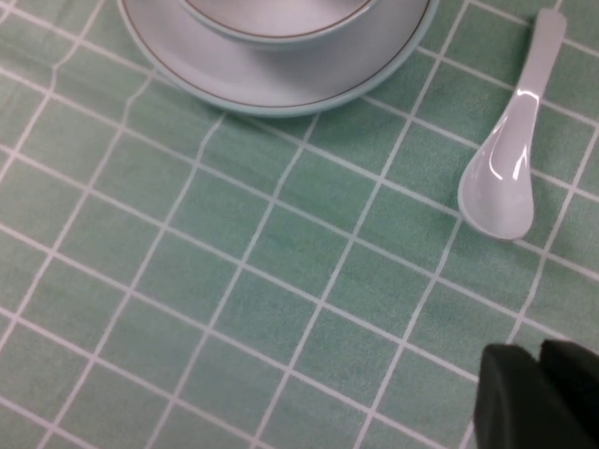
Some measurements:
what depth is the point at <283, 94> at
approximately 31.9 cm
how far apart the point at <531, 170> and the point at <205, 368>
approximately 20.7 cm
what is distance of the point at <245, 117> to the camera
approximately 33.4 cm
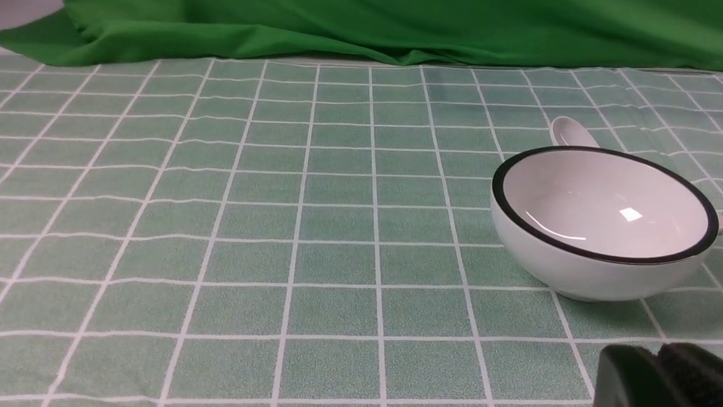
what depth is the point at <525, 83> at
approximately 59.1 cm
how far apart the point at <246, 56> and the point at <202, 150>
approximately 17.2 cm
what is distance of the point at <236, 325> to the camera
approximately 32.6 cm
